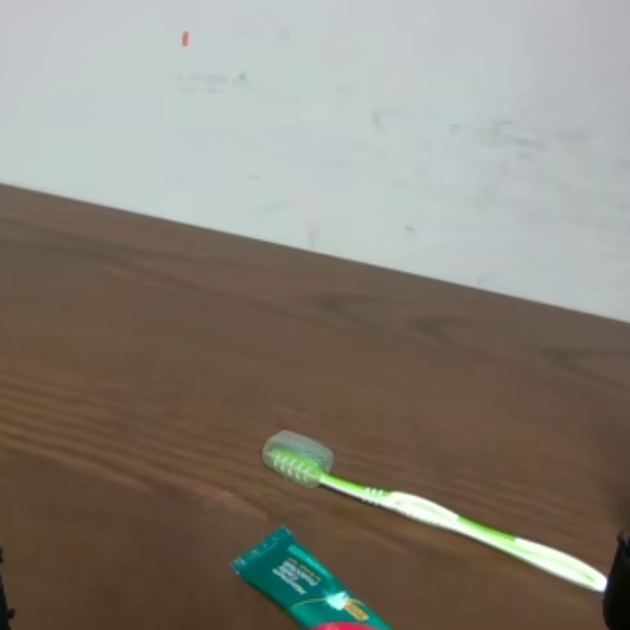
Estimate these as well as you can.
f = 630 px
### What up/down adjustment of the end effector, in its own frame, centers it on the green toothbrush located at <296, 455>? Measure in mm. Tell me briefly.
It's 137 millimeters down.

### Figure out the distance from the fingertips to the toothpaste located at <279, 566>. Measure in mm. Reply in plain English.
Distance from the fingertips to the toothpaste located at <279, 566>: 206 millimeters.

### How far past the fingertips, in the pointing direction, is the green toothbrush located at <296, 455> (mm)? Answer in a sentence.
In the gripper's forward direction, the gap from the tips to the green toothbrush located at <296, 455> measures 222 millimeters.

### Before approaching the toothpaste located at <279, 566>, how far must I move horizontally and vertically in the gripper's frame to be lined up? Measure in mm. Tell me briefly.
Move 6 millimeters left and 145 millimeters down.

